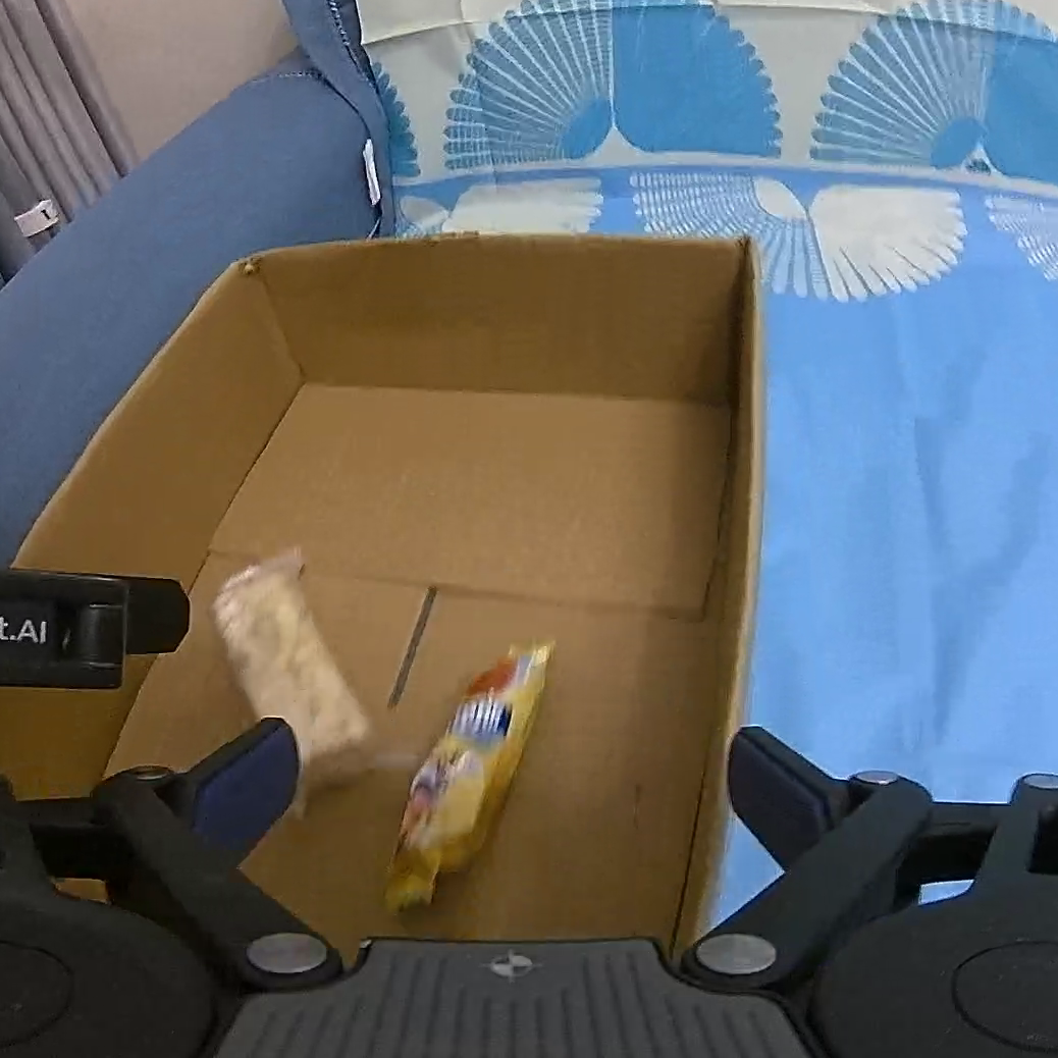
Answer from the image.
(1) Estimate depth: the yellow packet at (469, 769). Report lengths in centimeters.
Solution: The yellow packet at (469, 769) sits about 27.1 centimetres away.
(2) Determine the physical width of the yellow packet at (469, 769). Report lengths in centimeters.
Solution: Roughly 3.2 centimetres.
